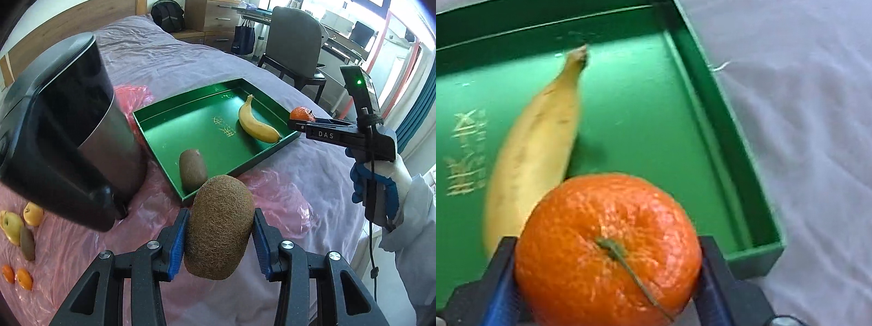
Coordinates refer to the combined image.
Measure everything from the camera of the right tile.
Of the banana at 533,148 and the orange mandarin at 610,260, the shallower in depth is the orange mandarin.
